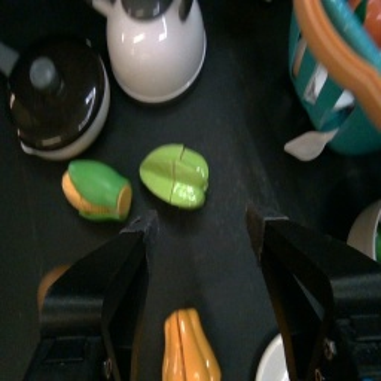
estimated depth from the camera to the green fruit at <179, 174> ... 23.6 cm.
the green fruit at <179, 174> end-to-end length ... 7.0 cm.
